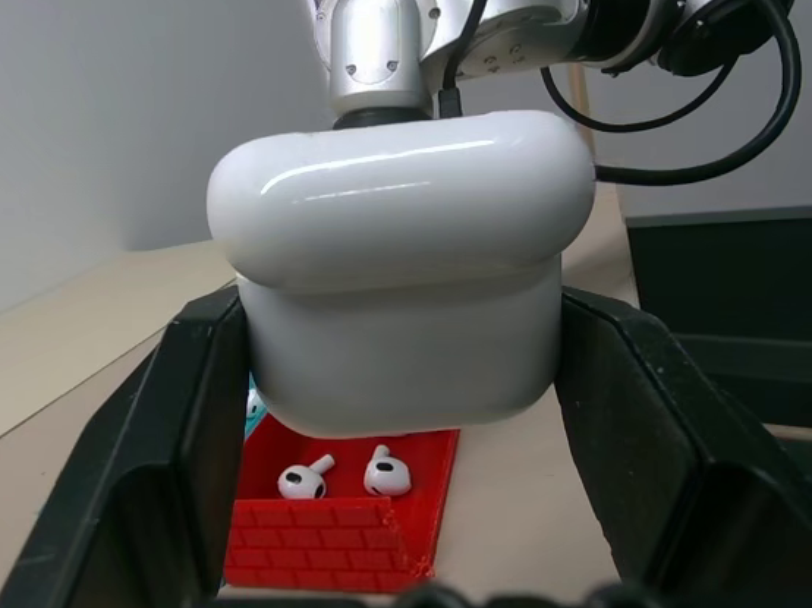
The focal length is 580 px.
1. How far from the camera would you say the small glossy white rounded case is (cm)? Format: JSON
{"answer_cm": 7.4}
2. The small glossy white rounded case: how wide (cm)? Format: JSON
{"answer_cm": 4.7}
